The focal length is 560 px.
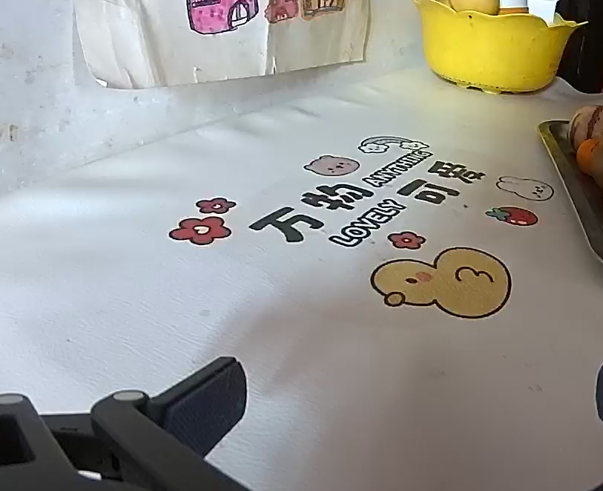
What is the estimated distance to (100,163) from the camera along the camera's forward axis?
0.354 metres

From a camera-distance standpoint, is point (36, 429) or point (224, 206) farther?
point (224, 206)

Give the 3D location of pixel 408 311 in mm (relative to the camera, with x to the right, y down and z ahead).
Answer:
(43, 27, 222)

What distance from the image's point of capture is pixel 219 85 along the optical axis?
43.6 centimetres

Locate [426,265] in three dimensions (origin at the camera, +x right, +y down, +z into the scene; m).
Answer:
(0.059, 0.010, 0.256)

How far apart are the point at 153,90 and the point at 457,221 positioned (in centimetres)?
23.9

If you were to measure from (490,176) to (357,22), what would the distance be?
0.934 ft

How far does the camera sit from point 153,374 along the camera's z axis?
0.610 feet

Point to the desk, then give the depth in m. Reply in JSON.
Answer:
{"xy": [120, 279], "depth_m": 0.237}

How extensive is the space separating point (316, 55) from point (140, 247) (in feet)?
1.076

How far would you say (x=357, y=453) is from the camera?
0.157 metres

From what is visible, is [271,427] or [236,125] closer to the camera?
[271,427]

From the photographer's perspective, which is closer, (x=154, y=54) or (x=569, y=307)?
(x=569, y=307)

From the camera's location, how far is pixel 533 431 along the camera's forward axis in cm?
16.0

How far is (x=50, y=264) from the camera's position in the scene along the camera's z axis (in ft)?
0.801

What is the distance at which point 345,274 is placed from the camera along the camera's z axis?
0.247m

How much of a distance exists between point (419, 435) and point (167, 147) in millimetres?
291

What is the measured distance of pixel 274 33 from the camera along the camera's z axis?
45.4 centimetres
